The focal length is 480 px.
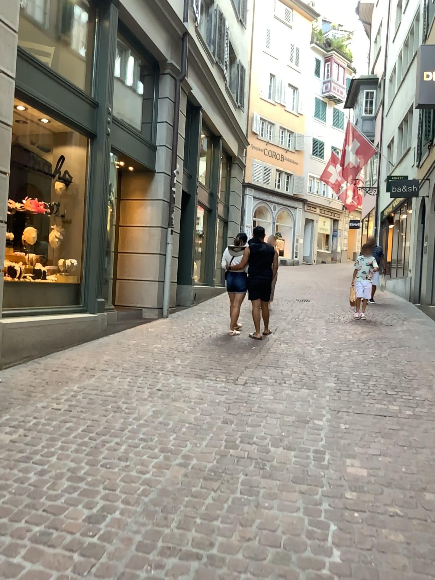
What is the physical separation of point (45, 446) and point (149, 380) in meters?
1.51

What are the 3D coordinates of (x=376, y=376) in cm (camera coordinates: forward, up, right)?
(494, -95, 163)

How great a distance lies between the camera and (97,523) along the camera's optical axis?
2.24 metres

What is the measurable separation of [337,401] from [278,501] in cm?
176

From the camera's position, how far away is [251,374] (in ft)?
15.9

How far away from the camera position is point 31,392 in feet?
13.2

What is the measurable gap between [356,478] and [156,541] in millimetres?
1235

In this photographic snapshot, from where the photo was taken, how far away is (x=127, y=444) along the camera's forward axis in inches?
122

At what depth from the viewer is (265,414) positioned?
3.73m

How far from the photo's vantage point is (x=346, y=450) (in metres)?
3.12

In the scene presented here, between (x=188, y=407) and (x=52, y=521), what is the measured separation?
1675mm

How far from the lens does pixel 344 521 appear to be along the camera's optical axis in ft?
7.64

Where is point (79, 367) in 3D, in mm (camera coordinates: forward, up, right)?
(4781, -826, -1361)

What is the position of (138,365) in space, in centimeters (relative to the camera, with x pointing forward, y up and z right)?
(495, -83, -80)

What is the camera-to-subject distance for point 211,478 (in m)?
2.71

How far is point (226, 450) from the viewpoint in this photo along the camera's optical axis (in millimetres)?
3078
